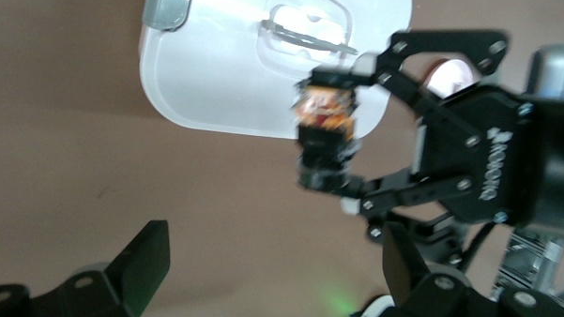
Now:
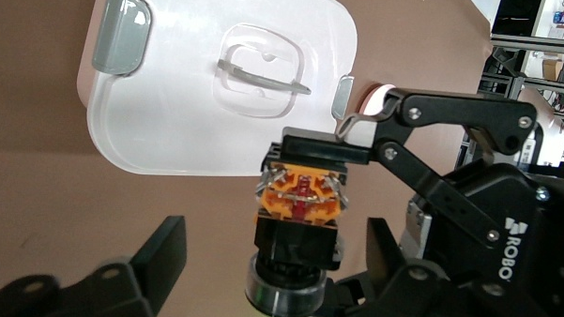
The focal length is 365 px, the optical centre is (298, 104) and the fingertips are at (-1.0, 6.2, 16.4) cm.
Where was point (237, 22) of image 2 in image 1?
out of view
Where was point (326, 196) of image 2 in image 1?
[337, 108]
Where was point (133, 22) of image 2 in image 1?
out of view
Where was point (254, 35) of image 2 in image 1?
out of view
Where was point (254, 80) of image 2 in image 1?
[298, 39]
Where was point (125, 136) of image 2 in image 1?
[174, 90]
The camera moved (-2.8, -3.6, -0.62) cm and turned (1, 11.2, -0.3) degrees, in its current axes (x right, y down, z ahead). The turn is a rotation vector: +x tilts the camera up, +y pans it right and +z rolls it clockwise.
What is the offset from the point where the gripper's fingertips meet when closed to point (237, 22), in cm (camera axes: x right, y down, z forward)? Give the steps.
Same point in image 1: out of view, so can't triangulate
Depth by eye ≈ 36.7 cm
Right of the camera = (x - centre x) * depth / focal length = (237 - 298) * 36.7 / 365 = -6.1 cm
Down from the camera = (y - centre y) * depth / focal length = (22 - 104) * 36.7 / 365 = -8.2 cm
From the fingertips = (right, down, depth) - fingertips = (-6.1, -8.2, 36.7) - (-1.0, 6.2, 16.4) = (-5.1, -14.4, 20.3) cm
Between the fingers? no
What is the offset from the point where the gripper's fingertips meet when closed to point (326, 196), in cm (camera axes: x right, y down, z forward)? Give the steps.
Same point in image 1: (337, 108)
Lens distortion: small
Corrected for the turn = (337, 108) rotated by (-1, -11.2, 0.3) degrees = (265, 114)
Shift in y = 114 - 196 = -82 px
Pixels from centre = 114 - 104 = 10 px
Depth = (focal length * move down - pixels from centre * move ahead) / shift = (365 * (-3.6) - 10 * (-0.62)) / (-82) = (-1314 - (-6.2)) / (-82) = -1307.8 / (-82) = 15.9 cm
Right of the camera = (x - centre x) * depth / focal length = (326 - 298) * 15.9 / 365 = 1.2 cm
Down from the camera = (y - centre y) * depth / focal length = (196 - 104) * 15.9 / 365 = 4.0 cm
From the fingertips = (right, down, depth) - fingertips = (1.2, 4.0, 15.9) - (-1.0, 6.2, 16.4) = (2.2, -2.2, -0.5) cm
Between the fingers? no
